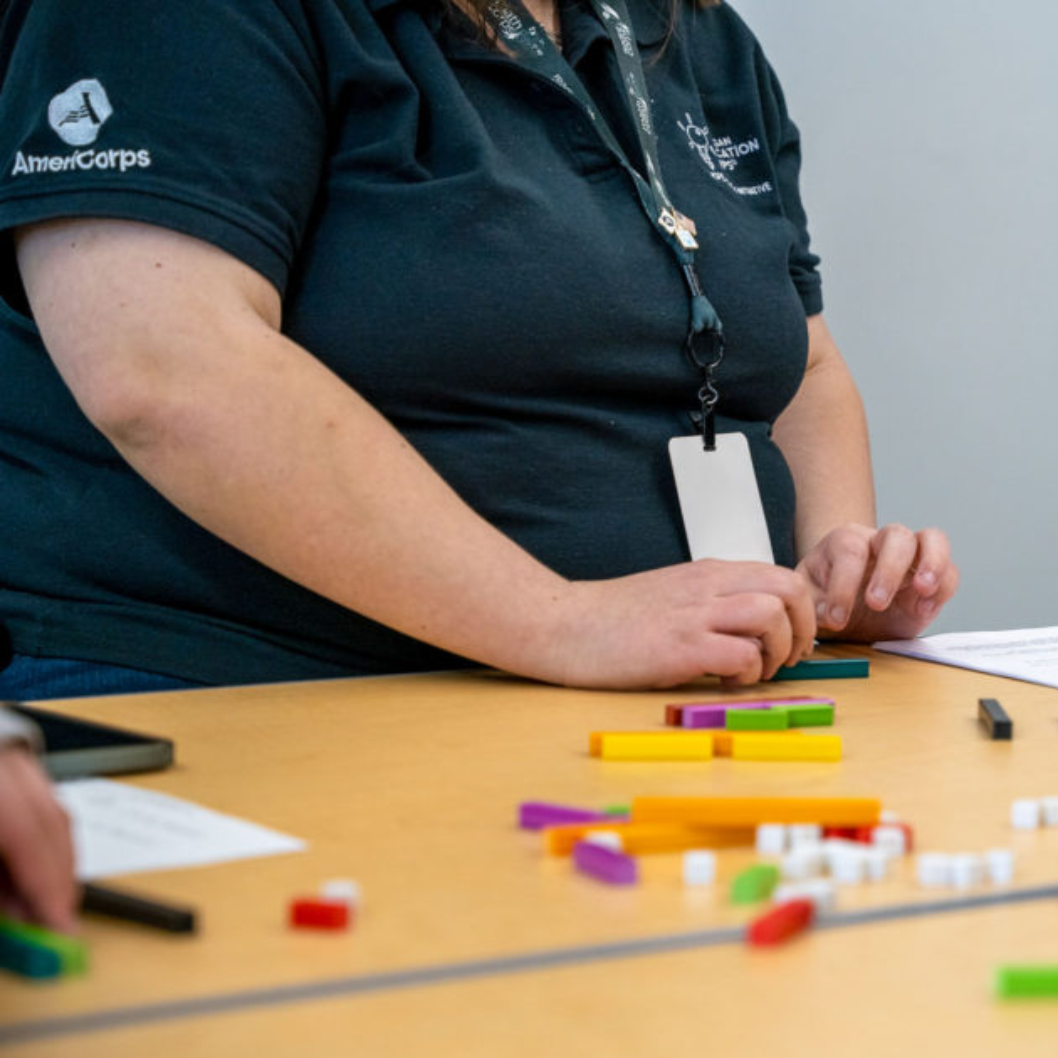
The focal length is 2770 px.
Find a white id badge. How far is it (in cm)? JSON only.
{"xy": [719, 499], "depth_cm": 150.1}
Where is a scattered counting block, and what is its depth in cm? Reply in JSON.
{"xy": [758, 810], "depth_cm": 108.8}
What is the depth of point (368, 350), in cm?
138.4
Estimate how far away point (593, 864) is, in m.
1.044
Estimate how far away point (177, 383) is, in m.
1.292
